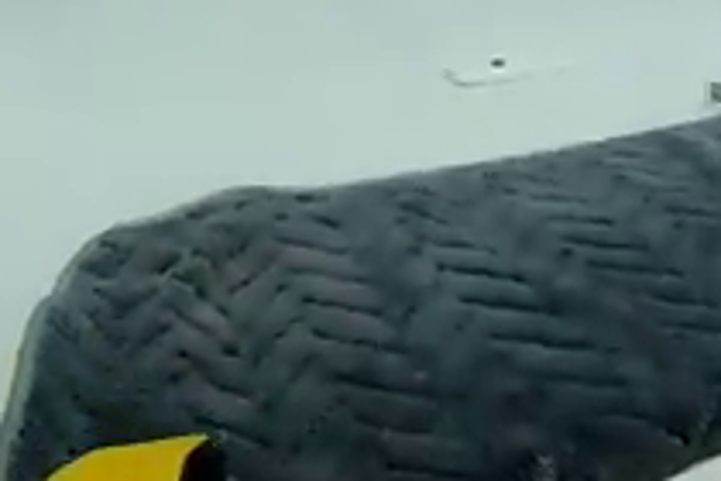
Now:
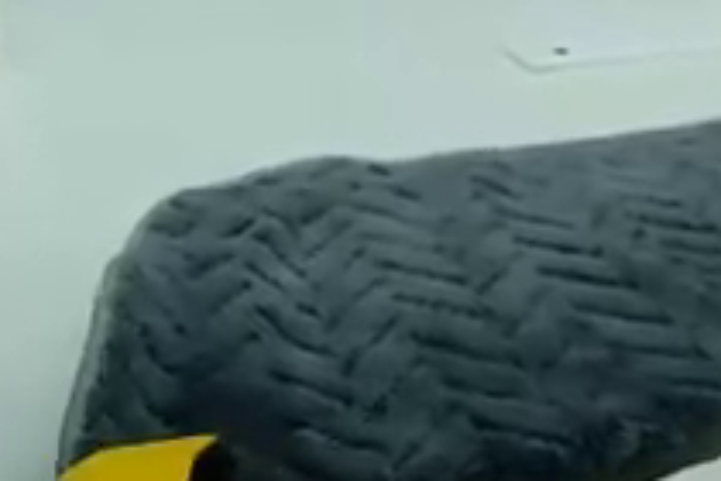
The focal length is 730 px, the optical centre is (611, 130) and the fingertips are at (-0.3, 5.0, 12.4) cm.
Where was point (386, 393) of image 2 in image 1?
[303, 434]
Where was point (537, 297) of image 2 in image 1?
[457, 327]
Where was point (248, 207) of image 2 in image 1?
[174, 243]
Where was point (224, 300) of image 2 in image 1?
[147, 342]
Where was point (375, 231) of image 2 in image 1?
[299, 264]
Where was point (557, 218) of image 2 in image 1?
[481, 242]
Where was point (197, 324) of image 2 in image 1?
[120, 368]
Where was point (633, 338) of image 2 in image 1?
[554, 367]
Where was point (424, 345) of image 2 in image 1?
[341, 382]
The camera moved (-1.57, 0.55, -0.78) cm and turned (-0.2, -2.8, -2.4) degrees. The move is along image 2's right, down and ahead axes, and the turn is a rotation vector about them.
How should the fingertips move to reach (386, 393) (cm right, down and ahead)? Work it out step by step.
In image 1: (303, 434)
Lens distortion: too large to triangulate
Depth ≈ 17.5 cm
Right of the camera ≈ -5.9 cm
Down from the camera ≈ 6.9 cm
From the fingertips = (right, down, depth) − fingertips = (-5.9, 6.9, 17.5) − (-0.3, 5.0, 12.4) = (-5.6, 1.9, 5.1) cm
Between the fingers? no
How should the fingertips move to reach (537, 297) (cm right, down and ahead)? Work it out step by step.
In image 1: (457, 327)
Lens distortion: too large to triangulate
Depth ≈ 22.7 cm
Right of the camera = (x − centre x) × depth ÷ focal length = (537 − 611) × 22.7 ÷ 730 = -2.3 cm
Down from the camera = (y − centre y) × depth ÷ focal length = (297 − 130) × 22.7 ÷ 730 = 5.2 cm
From the fingertips = (right, down, depth) − fingertips = (-2.3, 5.2, 22.7) − (-0.3, 5.0, 12.4) = (-2.0, 0.2, 10.3) cm
Between the fingers? no
